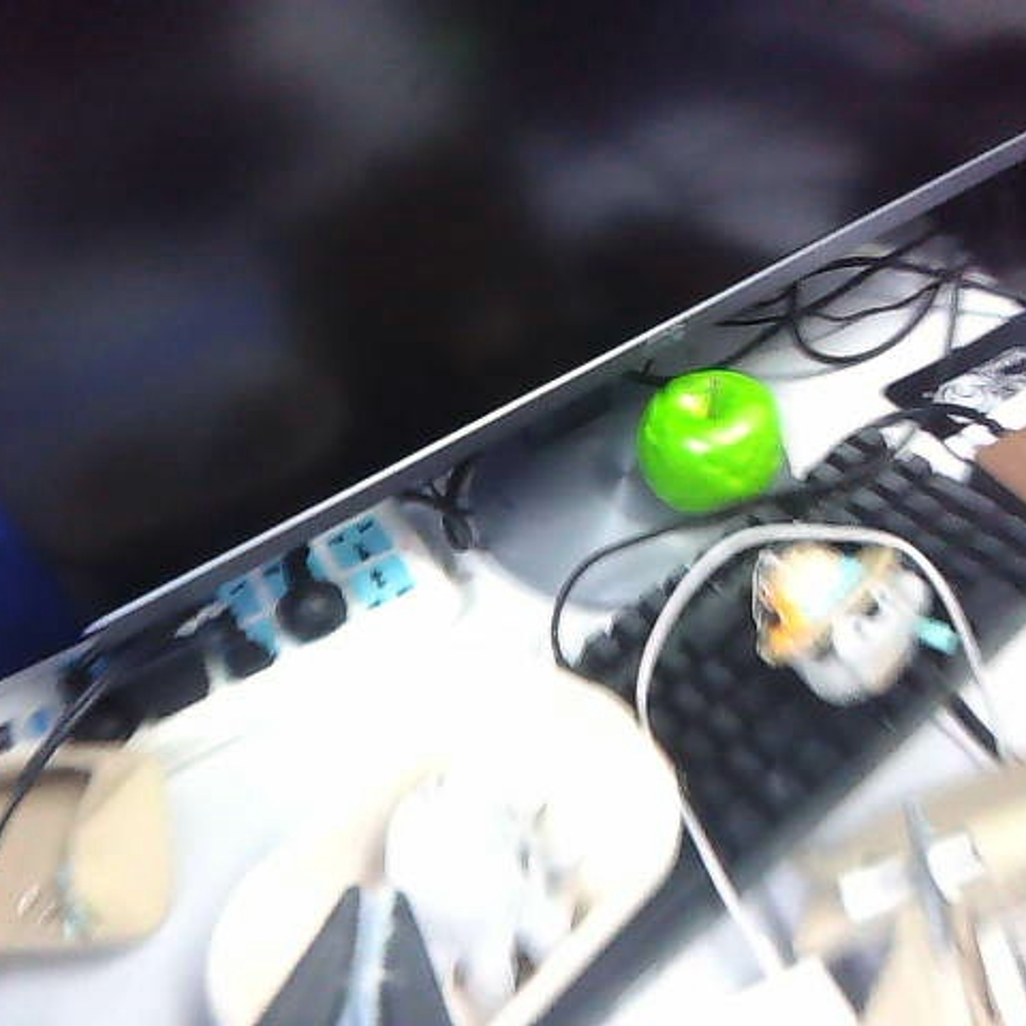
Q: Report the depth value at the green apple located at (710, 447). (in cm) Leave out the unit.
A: 52.3
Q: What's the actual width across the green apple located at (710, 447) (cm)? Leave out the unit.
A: 7.6
